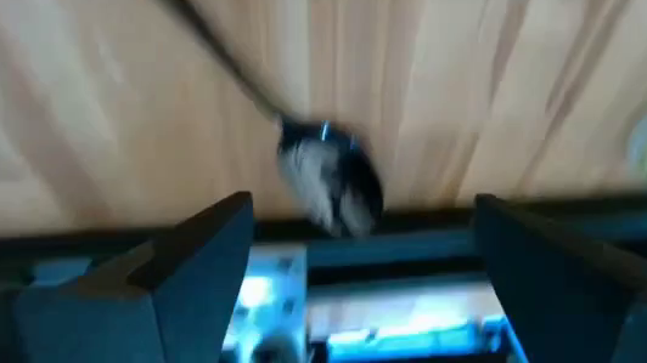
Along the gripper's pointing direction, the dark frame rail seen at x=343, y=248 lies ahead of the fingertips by 93 millimetres.
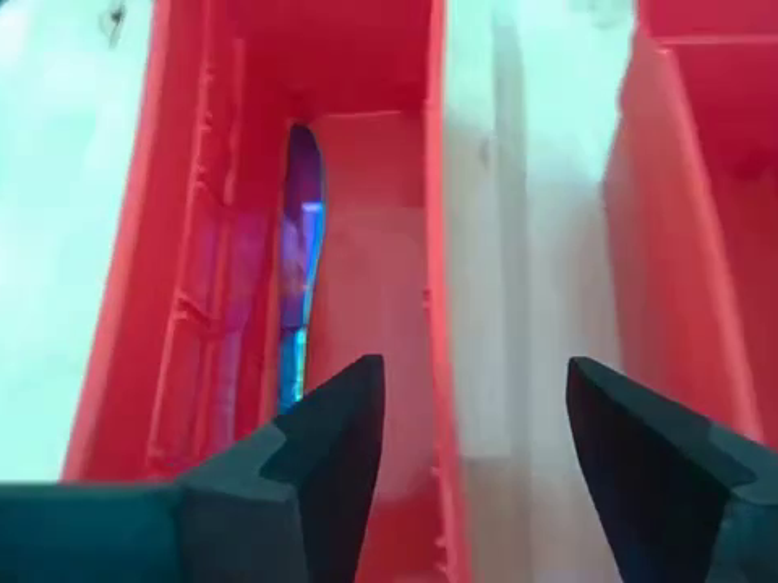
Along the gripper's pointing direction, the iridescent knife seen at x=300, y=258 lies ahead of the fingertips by 133 millimetres.
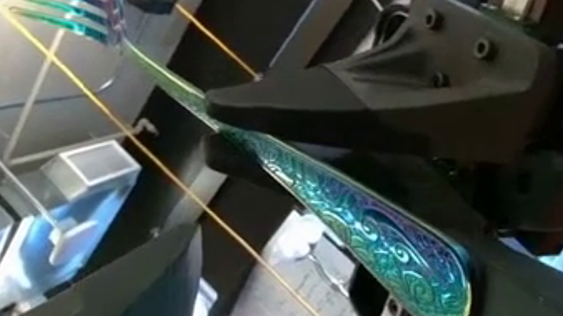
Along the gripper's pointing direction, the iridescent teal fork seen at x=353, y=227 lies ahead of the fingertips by 5 millimetres.
